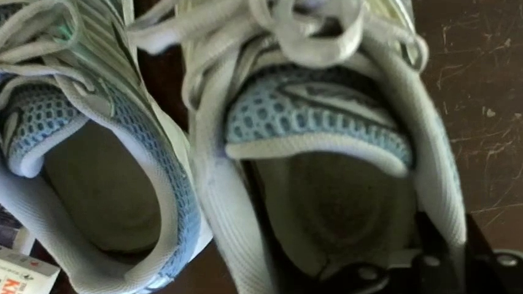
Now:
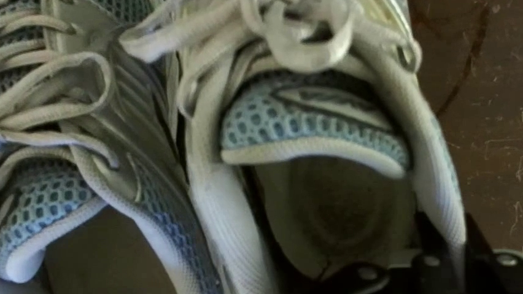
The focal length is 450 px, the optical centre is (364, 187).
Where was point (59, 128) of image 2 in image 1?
[43, 61]
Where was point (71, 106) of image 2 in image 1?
[51, 44]
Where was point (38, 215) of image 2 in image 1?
[40, 128]
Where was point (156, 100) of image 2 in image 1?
[116, 28]
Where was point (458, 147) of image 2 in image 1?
hidden
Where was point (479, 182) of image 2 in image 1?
hidden
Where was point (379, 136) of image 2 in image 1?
moved
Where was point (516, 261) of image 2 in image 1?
on the gripper
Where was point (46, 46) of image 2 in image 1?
out of view
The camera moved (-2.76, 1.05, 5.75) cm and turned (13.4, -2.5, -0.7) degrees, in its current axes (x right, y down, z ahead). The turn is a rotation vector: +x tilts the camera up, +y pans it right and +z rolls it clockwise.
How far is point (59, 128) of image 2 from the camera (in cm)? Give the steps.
Same point in image 1: (43, 61)
Lens distortion: small
Without the rotation = (43, 61) rotated by (-13.4, 2.5, 0.7) degrees = (84, 168)
Parallax in y = 168 − 128 = 40 px
Pixels from centre = 168 − 187 = -19 px
Depth = (focal length × move down − pixels from centre × move ahead) ÷ parallax = (450 × 1.05 − (-19) × 5.75) ÷ 40 = (472.5 − (-109.25)) ÷ 40 = 581.75 ÷ 40 = 14.5 cm
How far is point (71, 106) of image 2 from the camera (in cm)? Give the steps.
Same point in image 1: (51, 44)
Lens distortion: small
Without the rotation = (51, 44) rotated by (-13.4, 2.5, 0.7) degrees = (93, 153)
Parallax in y = 153 − 106 = 47 px
Pixels from centre = 153 − 187 = -34 px
Depth = (focal length × move down − pixels from centre × move ahead) ÷ parallax = (450 × 1.05 − (-34) × 5.75) ÷ 47 = (472.5 − (-195.5)) ÷ 47 = 668 ÷ 47 = 14.2 cm
